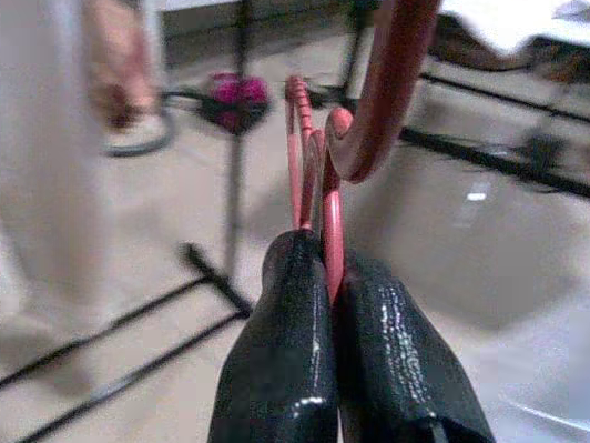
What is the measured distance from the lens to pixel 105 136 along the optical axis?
0.517 m

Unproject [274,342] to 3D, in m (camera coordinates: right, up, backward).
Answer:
(-0.003, -0.017, -0.063)

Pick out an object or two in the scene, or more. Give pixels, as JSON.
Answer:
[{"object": "red hanger", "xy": [390, 57]}]

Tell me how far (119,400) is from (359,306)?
91.0 centimetres

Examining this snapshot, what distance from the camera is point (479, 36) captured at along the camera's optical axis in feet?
2.303

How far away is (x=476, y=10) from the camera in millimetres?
739

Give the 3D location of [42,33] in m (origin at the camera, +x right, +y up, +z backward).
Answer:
(-0.252, 0.187, -0.442)

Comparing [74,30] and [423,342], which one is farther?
[74,30]

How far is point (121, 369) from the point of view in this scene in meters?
0.897

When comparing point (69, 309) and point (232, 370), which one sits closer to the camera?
point (232, 370)

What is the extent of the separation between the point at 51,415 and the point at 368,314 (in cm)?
94.4

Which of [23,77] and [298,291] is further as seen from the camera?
[23,77]

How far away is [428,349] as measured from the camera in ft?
0.209

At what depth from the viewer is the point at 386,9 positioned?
2.11 inches

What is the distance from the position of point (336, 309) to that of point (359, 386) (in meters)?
0.017

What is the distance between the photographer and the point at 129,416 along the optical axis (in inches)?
32.38

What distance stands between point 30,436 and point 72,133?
0.606 metres

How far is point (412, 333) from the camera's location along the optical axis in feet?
0.213
